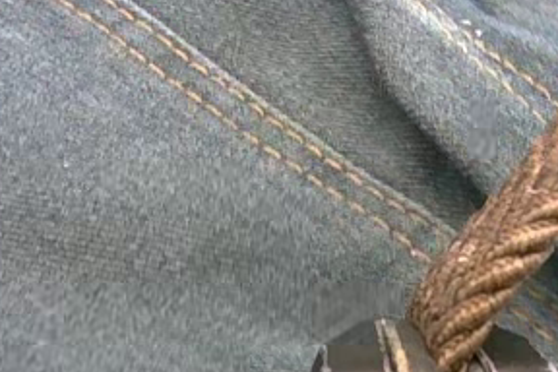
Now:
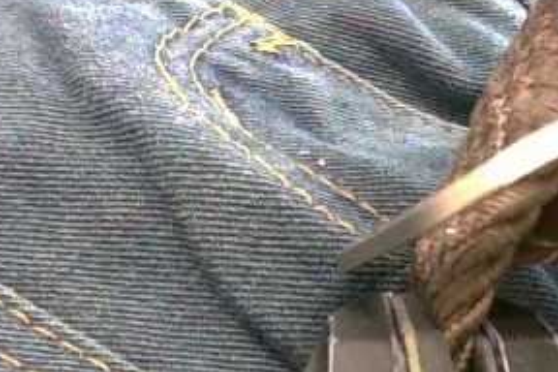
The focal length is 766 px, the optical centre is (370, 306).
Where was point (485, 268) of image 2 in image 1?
moved
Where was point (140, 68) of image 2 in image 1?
out of view
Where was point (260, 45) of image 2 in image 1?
out of view
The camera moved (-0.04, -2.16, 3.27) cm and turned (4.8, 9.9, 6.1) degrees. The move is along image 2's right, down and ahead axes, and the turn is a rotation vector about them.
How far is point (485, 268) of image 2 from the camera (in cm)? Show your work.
In image 1: it moved, so can't triangulate
Depth by eye ≈ 7.3 cm
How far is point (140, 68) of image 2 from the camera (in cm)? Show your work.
In image 1: out of view, so can't triangulate
Depth by eye ≈ 13.0 cm
